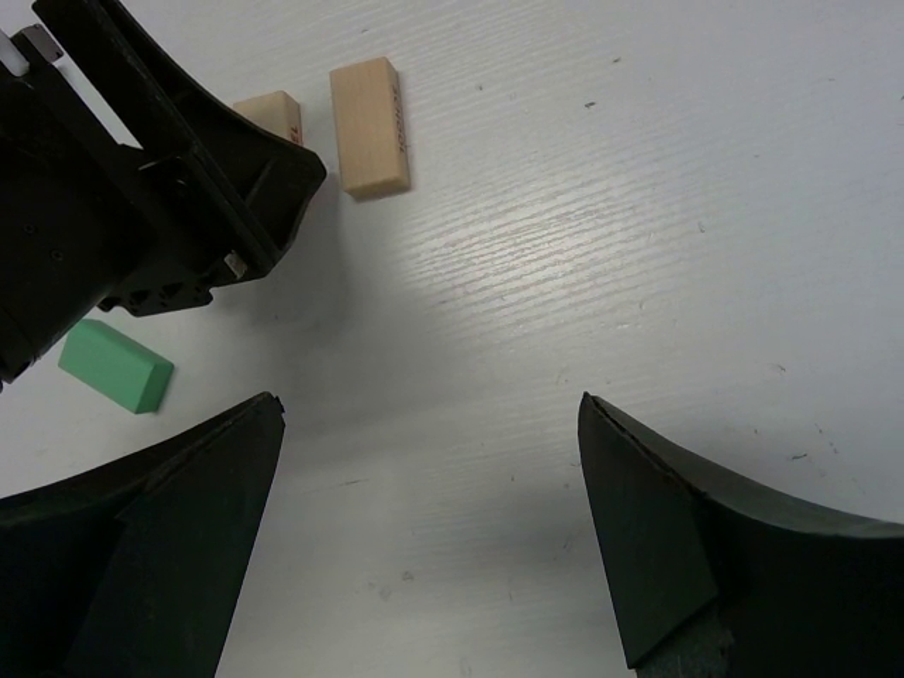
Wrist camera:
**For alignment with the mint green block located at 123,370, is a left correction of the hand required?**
Yep

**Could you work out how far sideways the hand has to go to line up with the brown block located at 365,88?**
0.036 metres left or so.

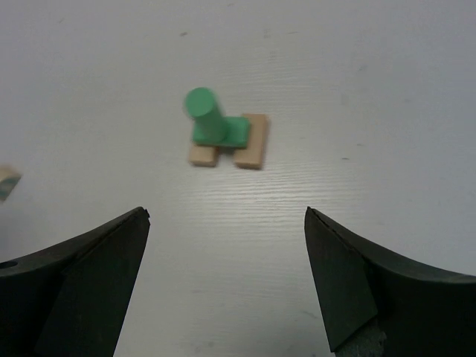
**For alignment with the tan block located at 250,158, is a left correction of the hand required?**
Nope

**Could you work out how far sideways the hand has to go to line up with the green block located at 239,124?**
0.006 metres right or so.

